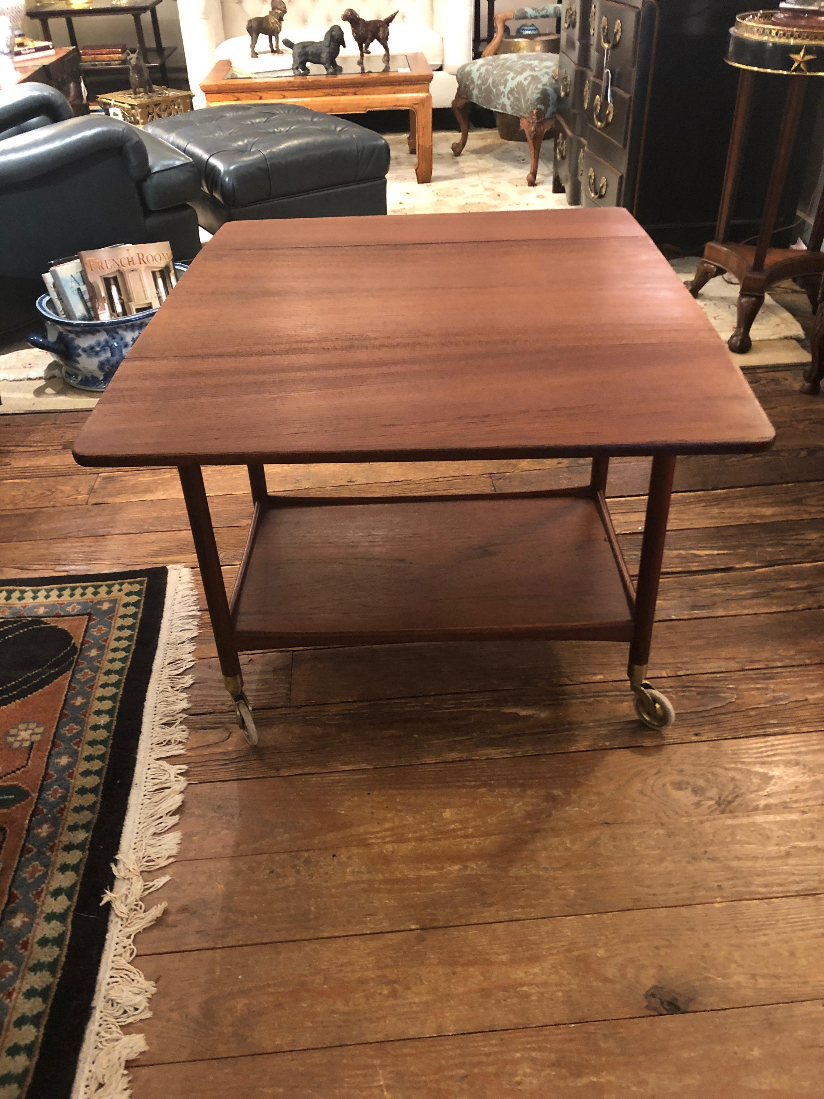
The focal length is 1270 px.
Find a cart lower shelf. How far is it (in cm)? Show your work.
Position in the image: (432, 570)
Edges: (237, 580), (623, 564)
Size in the image = √((623 - 237)² + (580 - 564)²) = 386 px
Actual size ≈ 57.4 cm
Distance from the camera = focal length × actual size / size in the image = 1270 × 57.4 / 386 = 188.9 cm
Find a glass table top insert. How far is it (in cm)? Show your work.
Position in the image: (286, 67)
Edges: (226, 74), (406, 63)
Size in the image = √((406 - 226)² + (74 - 63)²) = 180 px
Actual size ≈ 55.2 cm
Distance from the camera = focal length × actual size / size in the image = 1270 × 55.2 / 180 = 389.5 cm
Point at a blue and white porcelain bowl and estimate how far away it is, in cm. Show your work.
Position in the image: (90, 343)
Edges: (32, 346), (185, 270)
Size in the image = √((185 - 32)² + (346 - 270)²) = 171 px
Actual size ≈ 34.5 cm
Distance from the camera = focal length × actual size / size in the image = 1270 × 34.5 / 171 = 256.2 cm
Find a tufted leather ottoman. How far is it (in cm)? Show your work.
Position in the image: (278, 163)
Edges: (144, 127), (384, 176)
Size in the image = √((384 - 144)² + (176 - 127)²) = 245 px
Actual size ≈ 59.0 cm
Distance from the camera = focal length × actual size / size in the image = 1270 × 59.0 / 245 = 305.8 cm
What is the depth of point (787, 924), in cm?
160.8
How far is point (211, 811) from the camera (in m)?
1.752
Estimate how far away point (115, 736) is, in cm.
184.5
